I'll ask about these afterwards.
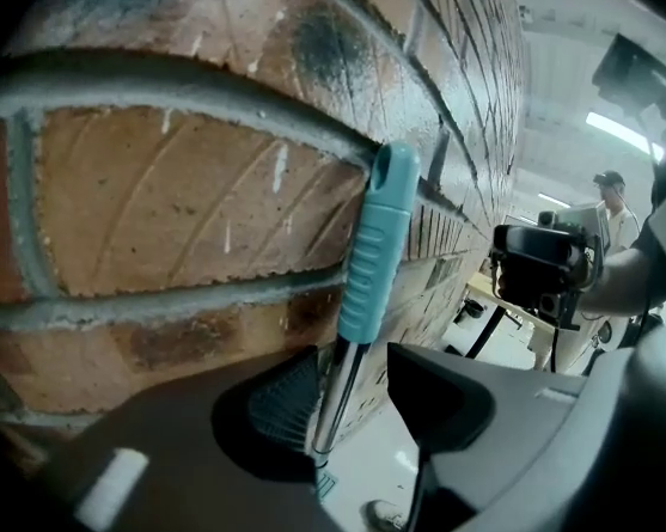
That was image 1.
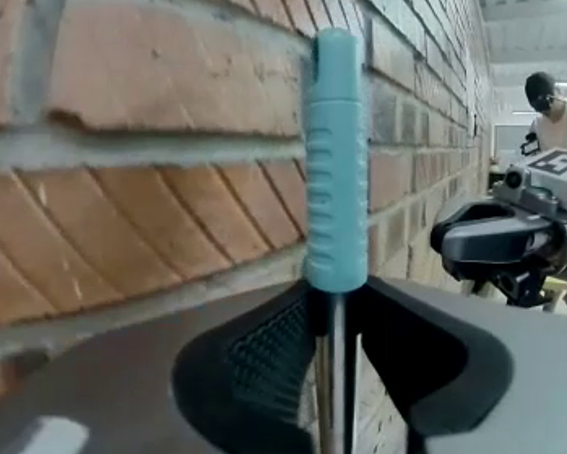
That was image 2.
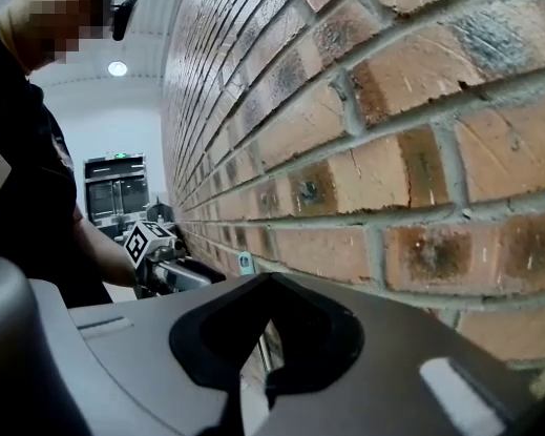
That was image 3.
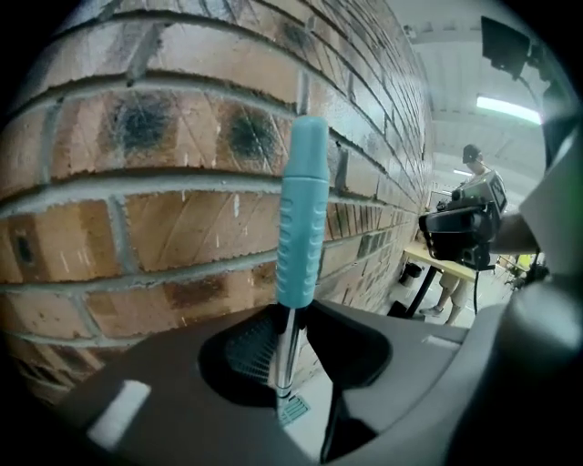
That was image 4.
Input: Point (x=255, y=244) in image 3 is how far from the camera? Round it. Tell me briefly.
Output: 0.25 metres, roughly.
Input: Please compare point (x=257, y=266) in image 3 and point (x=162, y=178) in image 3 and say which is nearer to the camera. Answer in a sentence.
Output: Point (x=257, y=266) in image 3 is closer to the camera.
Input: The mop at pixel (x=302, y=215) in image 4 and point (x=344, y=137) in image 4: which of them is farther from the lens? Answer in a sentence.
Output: I think point (x=344, y=137) in image 4.
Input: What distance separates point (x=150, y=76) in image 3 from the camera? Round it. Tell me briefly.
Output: Somewhere near 3.14 metres.
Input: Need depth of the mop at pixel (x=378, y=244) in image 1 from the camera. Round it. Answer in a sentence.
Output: The camera is 0.08 metres from the mop at pixel (x=378, y=244) in image 1.
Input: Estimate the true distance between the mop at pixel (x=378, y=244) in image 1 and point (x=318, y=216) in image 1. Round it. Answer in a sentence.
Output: My estimate is 0.03 metres.
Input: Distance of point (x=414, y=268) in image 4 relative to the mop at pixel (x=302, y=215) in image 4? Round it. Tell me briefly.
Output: roughly 2.28 metres
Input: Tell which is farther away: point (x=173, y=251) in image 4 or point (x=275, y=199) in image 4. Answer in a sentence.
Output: That would be point (x=275, y=199) in image 4.
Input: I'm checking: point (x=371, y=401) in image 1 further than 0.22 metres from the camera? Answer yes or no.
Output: yes
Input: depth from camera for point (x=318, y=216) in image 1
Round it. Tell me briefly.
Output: 0.07 metres.
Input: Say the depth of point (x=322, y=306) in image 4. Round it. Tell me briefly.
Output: Roughly 0.09 metres from the viewpoint.
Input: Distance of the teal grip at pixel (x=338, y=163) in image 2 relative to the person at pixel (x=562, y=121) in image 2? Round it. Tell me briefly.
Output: Roughly 1.65 metres.
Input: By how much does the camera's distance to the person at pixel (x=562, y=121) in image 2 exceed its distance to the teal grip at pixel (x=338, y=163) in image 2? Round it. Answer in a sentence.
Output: Depth difference is 0.62 metres.
